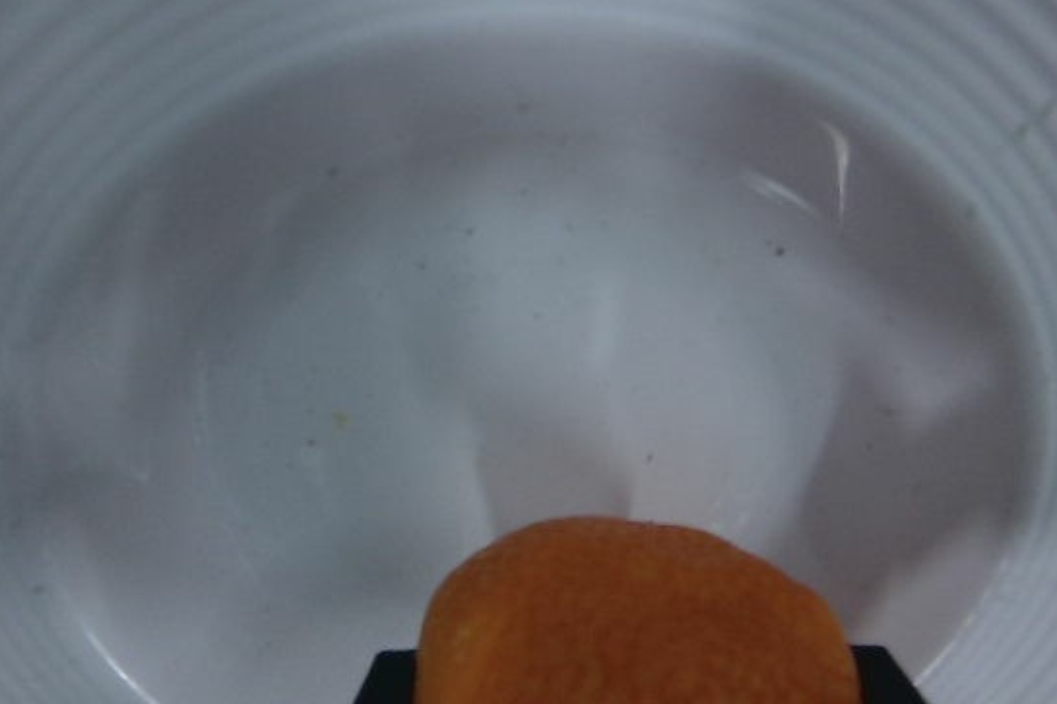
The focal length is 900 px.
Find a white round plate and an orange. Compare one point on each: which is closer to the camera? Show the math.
White round plate: pixel (379, 231), depth ≈ 14.6 cm
Orange: pixel (623, 673), depth ≈ 11.3 cm
Comparison: 11.3 < 14.6
Closer: orange
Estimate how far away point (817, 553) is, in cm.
17.8
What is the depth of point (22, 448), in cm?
16.0
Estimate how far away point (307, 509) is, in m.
0.172
